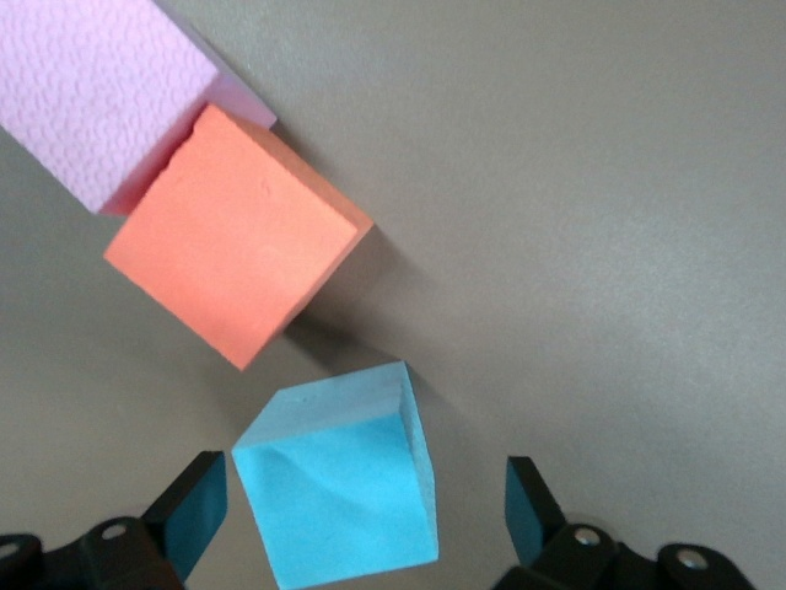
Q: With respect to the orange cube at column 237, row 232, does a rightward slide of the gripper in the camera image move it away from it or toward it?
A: away from it
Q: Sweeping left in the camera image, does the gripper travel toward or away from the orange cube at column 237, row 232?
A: toward
